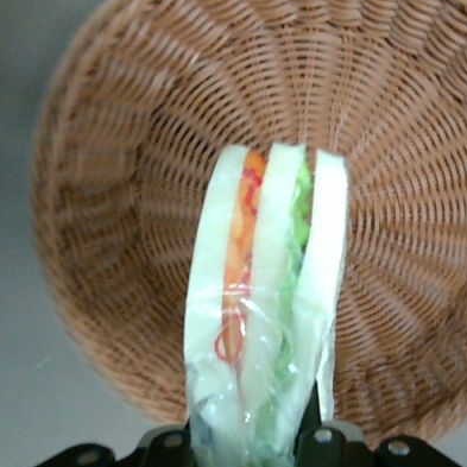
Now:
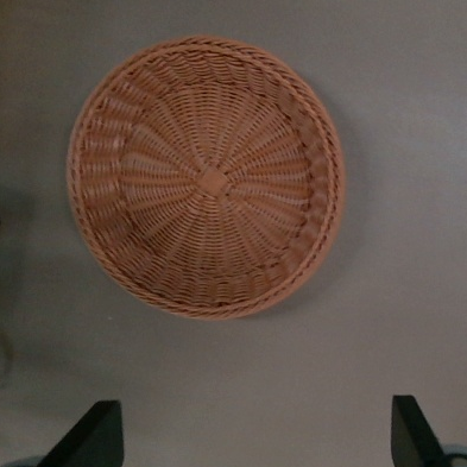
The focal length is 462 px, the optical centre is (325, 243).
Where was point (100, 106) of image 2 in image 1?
[158, 1]
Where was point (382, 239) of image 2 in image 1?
out of view
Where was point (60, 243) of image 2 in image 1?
out of view
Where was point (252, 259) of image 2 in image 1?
hidden
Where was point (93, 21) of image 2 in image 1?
out of view
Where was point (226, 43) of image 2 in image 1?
out of view
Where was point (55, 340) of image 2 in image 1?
out of view
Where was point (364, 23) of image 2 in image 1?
out of view
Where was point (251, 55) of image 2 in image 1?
out of view
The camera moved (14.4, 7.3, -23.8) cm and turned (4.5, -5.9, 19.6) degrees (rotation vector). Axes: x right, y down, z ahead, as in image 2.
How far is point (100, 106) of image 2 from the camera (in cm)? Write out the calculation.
In image 1: (158, 1)
Lens distortion: small
Corrected for the turn = (158, 1) rotated by (-4.5, 5.9, -19.6) degrees = (154, 109)
Parallax in x = 154 - 100 = 54 px
Pixels from centre = 154 - 325 = -171 px
Depth = (focal length * move right - pixels from centre * move ahead) / parallax = (462 * 14.4 - (-171) * (-23.8)) / 54 = (6652.8 - 4069.8) / 54 = 2583 / 54 = 47.8 cm
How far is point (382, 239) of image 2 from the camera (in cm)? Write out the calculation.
In image 1: out of view, so can't triangulate
Depth ≈ 54.2 cm
